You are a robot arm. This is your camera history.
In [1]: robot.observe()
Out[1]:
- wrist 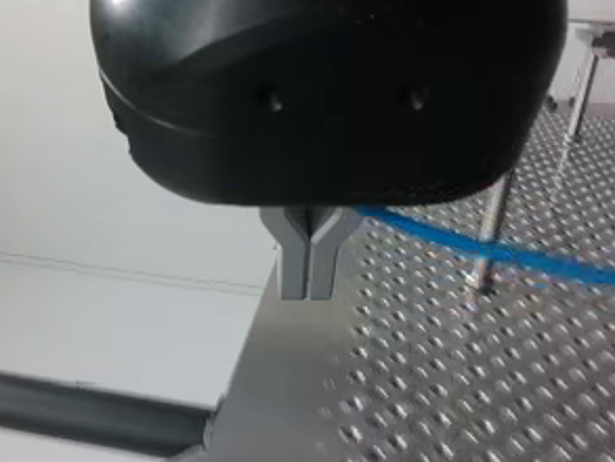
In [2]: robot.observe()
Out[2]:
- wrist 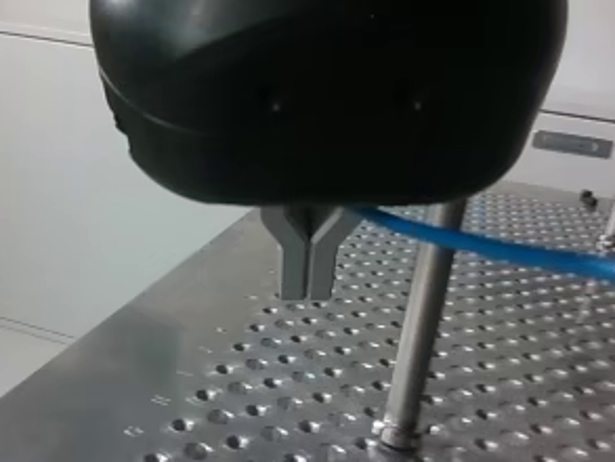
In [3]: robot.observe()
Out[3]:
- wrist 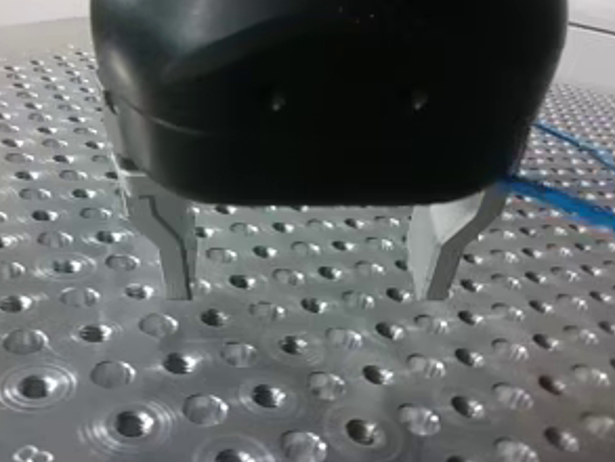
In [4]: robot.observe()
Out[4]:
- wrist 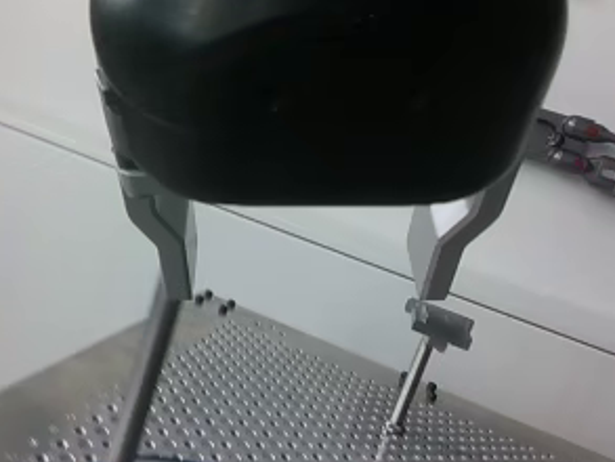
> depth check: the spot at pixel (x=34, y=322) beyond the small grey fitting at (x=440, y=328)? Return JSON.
{"value": true}
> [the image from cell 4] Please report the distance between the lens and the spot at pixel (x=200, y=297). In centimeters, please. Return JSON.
{"value_cm": 71.2}
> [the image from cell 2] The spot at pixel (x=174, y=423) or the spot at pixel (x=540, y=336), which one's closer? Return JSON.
{"value": "spot at pixel (x=174, y=423)"}
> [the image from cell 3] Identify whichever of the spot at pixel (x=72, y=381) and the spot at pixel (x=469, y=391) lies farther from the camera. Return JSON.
{"value": "spot at pixel (x=469, y=391)"}
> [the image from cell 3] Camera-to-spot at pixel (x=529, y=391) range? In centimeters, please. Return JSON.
{"value_cm": 15.3}
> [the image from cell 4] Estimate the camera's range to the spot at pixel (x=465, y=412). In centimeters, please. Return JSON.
{"value_cm": 66.4}
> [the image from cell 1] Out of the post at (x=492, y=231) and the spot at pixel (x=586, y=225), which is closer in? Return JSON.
{"value": "post at (x=492, y=231)"}
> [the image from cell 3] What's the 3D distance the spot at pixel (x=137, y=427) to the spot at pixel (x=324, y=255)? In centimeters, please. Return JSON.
{"value_cm": 9.2}
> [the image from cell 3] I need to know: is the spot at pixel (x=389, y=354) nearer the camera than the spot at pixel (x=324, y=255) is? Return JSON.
{"value": true}
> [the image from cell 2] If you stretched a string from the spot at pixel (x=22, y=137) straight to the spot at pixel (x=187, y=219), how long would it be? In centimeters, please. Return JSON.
{"value_cm": 40.6}
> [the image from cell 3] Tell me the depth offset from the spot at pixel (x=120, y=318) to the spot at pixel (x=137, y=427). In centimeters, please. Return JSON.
{"value_cm": -2.8}
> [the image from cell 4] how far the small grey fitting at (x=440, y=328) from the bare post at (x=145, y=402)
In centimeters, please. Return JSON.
{"value_cm": 30.0}
